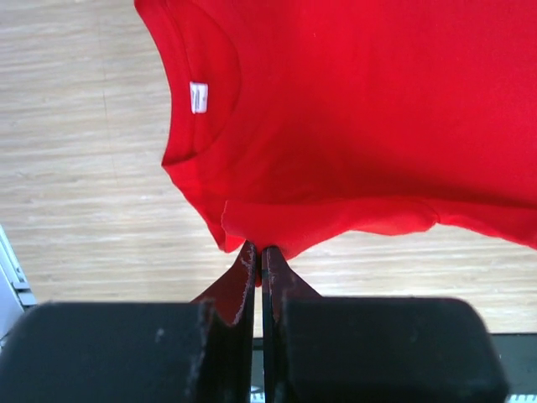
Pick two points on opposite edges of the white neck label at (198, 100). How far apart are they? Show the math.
Real span ≈ 2.7 cm
Edges: (198, 82), (198, 112)
Span in the image = 112 - 82 = 30 px
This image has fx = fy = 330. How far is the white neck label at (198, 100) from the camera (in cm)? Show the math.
Depth = focal length * real span / span in the image = 330 * 2.7 / 30 = 29.7 cm
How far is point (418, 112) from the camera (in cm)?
30.6
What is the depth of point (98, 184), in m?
0.376
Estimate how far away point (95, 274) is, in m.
0.430
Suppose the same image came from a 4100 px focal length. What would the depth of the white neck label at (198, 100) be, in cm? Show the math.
Depth = focal length * real span / span in the image = 4100 * 2.7 / 30 = 369.0 cm
